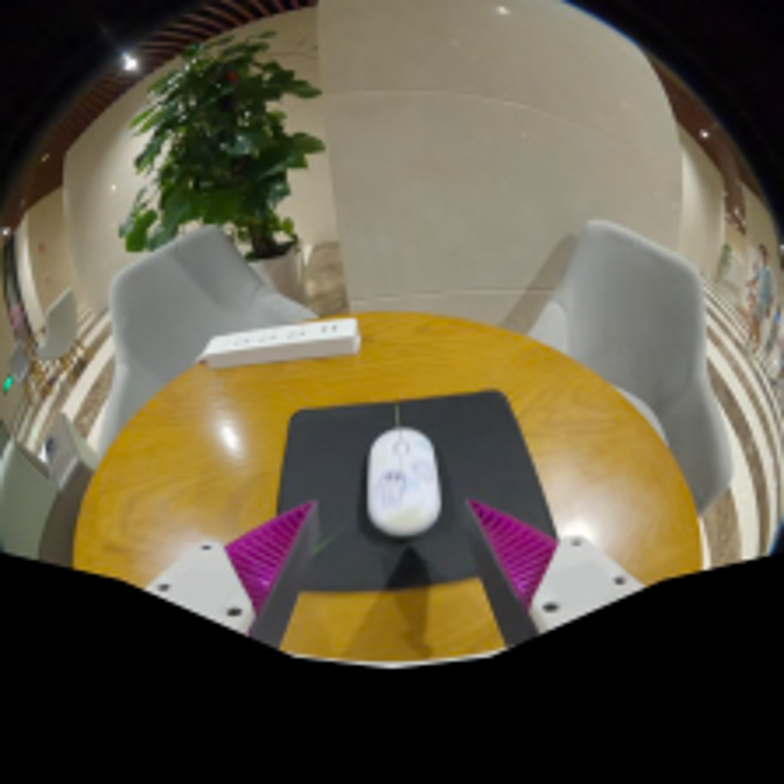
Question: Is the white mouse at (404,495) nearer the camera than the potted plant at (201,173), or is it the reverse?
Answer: the white mouse

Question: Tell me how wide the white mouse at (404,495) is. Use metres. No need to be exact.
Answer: 0.06 metres

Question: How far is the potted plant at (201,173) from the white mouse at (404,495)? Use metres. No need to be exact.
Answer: 1.50 metres

